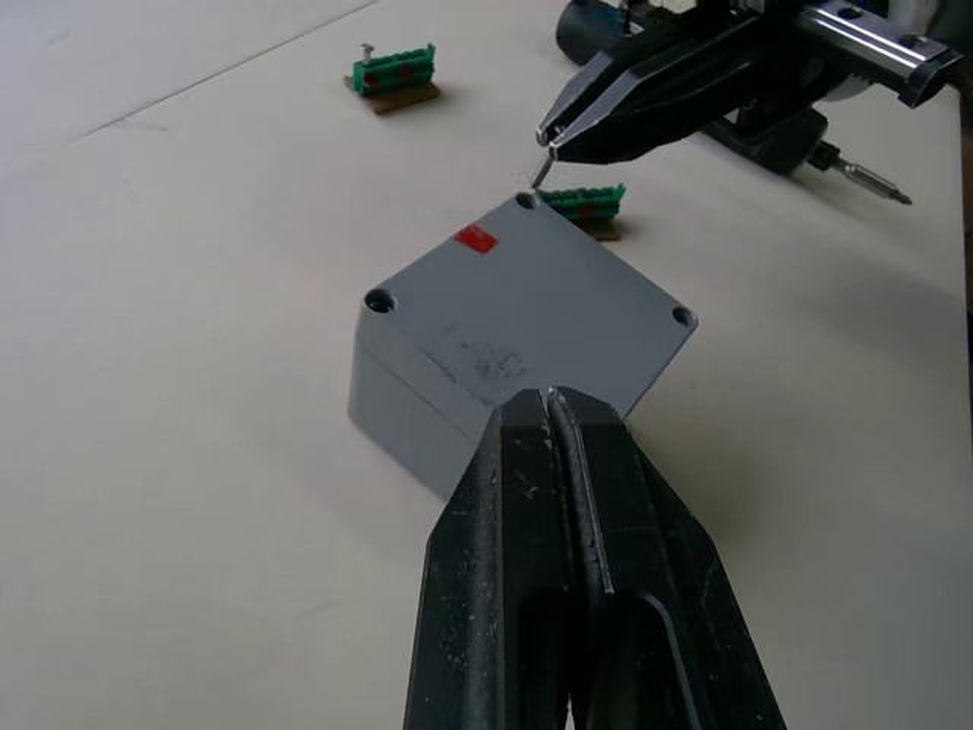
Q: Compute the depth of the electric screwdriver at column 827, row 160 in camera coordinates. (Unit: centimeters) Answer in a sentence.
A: The camera is separated from the electric screwdriver at column 827, row 160 by 35.0 cm.
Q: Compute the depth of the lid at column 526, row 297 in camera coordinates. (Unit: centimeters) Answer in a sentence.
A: The camera is separated from the lid at column 526, row 297 by 16.8 cm.
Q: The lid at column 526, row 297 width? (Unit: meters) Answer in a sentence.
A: The width across the lid at column 526, row 297 works out to 0.069 m.
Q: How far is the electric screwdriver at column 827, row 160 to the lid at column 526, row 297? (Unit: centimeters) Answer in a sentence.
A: The electric screwdriver at column 827, row 160 and the lid at column 526, row 297 are 28.2 cm apart.
